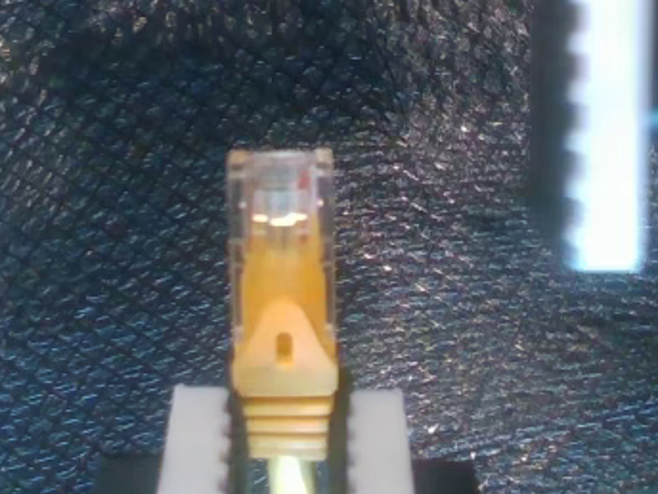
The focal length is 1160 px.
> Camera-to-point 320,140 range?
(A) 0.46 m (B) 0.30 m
A
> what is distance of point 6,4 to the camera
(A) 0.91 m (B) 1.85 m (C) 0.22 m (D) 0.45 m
D
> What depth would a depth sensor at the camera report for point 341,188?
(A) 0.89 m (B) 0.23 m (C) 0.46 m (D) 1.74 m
C
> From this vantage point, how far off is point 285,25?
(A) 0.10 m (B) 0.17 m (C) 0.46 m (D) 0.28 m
C
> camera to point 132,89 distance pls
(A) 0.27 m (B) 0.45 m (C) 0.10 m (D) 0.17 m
B
